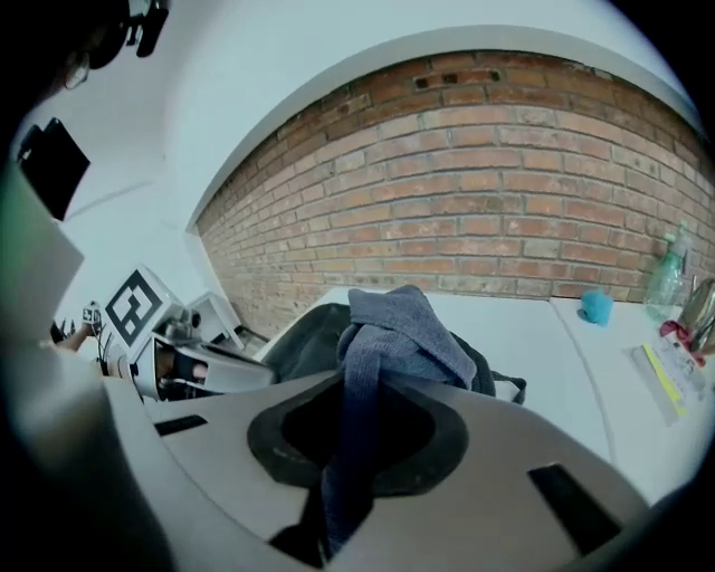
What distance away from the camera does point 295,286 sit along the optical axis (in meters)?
0.91

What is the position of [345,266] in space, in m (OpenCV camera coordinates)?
(-0.047, -0.084, 0.673)

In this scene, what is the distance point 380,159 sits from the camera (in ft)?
1.39

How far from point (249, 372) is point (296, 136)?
2.496 feet

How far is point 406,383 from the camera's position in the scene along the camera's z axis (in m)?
0.08

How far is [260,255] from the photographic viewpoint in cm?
95.7

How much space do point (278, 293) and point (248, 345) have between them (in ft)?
3.85

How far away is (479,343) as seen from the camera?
0.33 metres

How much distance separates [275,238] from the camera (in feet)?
2.68

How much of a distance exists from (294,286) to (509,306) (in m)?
0.96

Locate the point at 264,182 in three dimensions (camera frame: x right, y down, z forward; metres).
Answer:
(-0.450, -0.507, 0.676)

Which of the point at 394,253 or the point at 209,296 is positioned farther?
the point at 209,296

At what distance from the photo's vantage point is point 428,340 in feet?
0.35

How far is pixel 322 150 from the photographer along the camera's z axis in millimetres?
486

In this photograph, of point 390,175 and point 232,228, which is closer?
point 390,175

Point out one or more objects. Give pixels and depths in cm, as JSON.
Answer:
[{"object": "cloth", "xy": [390, 329], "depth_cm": 10.8}, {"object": "backpack", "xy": [308, 335], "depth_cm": 29.1}]

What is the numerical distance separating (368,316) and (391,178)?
0.48 metres
